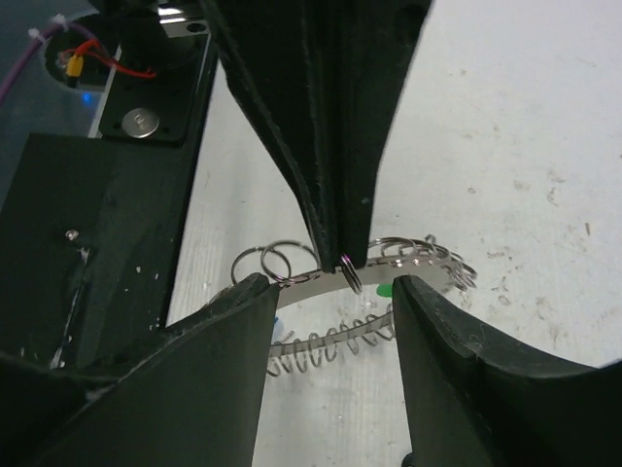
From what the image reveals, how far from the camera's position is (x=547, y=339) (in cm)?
32.0

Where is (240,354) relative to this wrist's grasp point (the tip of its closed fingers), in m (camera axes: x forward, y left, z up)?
(-0.048, 0.024, -0.011)

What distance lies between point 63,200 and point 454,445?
0.354 meters

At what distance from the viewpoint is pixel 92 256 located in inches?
12.92

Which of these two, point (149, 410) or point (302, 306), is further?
point (302, 306)

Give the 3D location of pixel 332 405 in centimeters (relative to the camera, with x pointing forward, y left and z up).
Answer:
(29.5, -1.6, -12.0)

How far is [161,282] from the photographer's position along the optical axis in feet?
1.061

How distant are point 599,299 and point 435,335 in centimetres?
32.9

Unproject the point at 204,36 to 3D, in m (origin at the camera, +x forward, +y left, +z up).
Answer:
(0.403, 0.099, 0.185)

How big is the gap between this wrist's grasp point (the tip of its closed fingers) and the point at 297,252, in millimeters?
190

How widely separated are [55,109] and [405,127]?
1.012ft

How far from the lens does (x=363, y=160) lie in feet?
0.371

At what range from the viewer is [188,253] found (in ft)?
1.096

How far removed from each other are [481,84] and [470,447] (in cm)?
42.5

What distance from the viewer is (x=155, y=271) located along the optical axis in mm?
326

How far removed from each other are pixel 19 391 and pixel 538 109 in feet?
1.543

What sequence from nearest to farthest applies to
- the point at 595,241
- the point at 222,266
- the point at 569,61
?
the point at 222,266, the point at 595,241, the point at 569,61

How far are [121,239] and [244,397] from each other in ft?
0.867

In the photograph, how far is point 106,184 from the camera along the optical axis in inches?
13.81

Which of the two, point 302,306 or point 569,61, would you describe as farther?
point 569,61

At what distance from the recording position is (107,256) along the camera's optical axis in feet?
1.079

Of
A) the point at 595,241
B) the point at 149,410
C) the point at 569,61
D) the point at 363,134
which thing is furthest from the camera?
the point at 569,61

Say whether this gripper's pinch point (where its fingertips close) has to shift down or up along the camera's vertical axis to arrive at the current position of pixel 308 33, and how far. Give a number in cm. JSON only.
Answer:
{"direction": "up", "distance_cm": 6.1}

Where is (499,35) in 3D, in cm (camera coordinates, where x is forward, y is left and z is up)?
(44.5, -20.6, 21.6)

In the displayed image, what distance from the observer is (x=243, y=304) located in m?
0.111

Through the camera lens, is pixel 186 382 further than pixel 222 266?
No

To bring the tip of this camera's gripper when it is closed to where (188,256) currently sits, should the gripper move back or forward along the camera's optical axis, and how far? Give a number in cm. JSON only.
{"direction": "forward", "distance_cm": 18.4}
